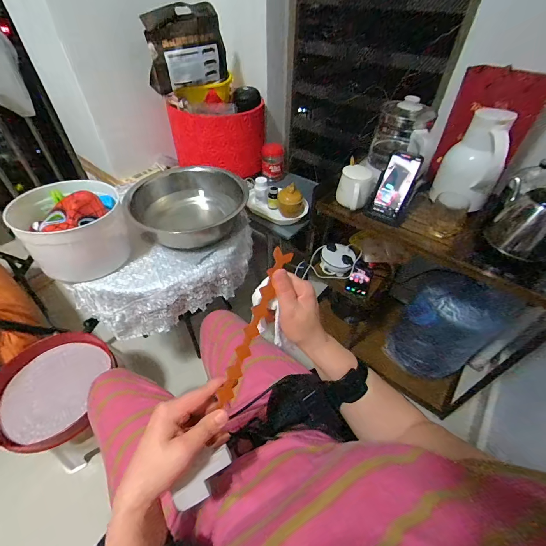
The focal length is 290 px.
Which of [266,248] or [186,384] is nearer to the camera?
[266,248]

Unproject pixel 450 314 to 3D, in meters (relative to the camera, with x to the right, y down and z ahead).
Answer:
(0.565, 0.131, 0.928)

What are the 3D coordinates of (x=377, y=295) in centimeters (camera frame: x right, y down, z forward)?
(41.7, 8.7, 115.5)

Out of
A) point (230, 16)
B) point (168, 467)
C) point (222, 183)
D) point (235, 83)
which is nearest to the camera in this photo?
point (168, 467)

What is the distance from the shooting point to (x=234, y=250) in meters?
0.87

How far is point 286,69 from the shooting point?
138.3cm

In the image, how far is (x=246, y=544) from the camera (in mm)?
266

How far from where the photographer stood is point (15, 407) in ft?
2.79

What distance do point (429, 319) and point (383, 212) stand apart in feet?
1.49

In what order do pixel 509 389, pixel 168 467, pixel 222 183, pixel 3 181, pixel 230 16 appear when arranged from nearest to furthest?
1. pixel 168 467
2. pixel 222 183
3. pixel 509 389
4. pixel 230 16
5. pixel 3 181

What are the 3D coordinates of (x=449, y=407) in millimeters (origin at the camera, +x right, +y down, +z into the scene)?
(685, 522, 1128)

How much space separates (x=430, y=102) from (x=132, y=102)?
3.797 feet

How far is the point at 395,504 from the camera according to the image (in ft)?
0.77

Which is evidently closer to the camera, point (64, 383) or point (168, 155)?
point (64, 383)

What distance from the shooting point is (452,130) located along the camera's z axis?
2.768 ft

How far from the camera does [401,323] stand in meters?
1.13

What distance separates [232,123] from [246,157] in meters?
0.15

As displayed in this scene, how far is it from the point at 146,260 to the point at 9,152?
1.43 metres

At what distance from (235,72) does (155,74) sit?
0.44m

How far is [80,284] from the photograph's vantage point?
753mm

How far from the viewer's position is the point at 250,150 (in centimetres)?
123.7

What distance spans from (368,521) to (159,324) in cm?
72.2
